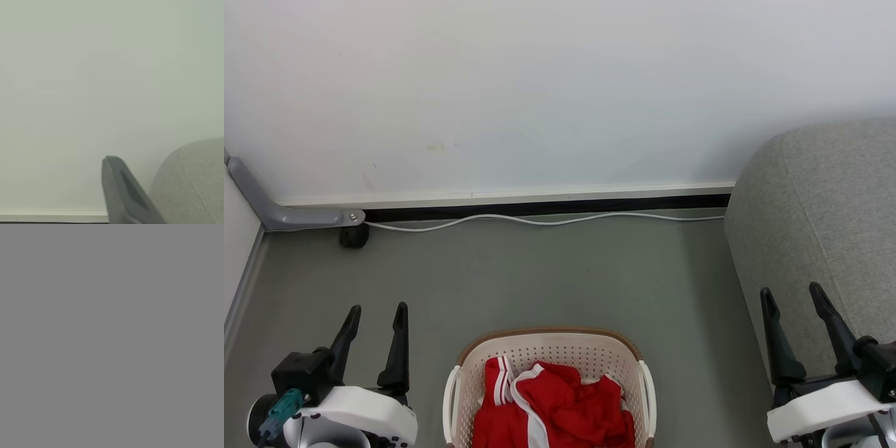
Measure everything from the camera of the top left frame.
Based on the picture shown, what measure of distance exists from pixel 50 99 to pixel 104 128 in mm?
136

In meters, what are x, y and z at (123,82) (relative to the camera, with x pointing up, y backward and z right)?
(0.059, -0.671, 0.020)

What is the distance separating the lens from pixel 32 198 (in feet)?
2.524

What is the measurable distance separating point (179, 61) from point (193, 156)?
0.709 ft

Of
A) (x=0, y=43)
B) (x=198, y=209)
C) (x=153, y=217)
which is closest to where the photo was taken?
(x=153, y=217)

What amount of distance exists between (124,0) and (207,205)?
38.3 cm

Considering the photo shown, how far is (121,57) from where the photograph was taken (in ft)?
2.132

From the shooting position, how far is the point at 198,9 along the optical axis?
62.9 cm

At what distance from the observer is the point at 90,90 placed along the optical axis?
2.201ft

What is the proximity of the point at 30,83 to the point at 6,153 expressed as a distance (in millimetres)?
189

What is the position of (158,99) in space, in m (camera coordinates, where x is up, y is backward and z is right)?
(0.025, -0.692, 0.092)

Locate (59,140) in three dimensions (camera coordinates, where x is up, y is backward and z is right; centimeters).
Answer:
(-6.5, -71.1, -11.9)

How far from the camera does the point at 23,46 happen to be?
621 mm

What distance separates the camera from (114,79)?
667 millimetres

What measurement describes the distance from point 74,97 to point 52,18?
16.7cm

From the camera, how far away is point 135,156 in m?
0.744

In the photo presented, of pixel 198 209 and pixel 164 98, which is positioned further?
pixel 164 98

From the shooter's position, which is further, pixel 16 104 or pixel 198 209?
pixel 16 104

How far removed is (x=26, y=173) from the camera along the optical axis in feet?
2.427

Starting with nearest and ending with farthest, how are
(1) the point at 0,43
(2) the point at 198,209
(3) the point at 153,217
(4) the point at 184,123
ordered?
(3) the point at 153,217
(2) the point at 198,209
(1) the point at 0,43
(4) the point at 184,123

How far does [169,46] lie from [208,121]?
18.7 cm

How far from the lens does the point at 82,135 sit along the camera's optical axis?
71.1 cm

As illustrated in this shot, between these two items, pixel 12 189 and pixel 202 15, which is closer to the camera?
pixel 202 15
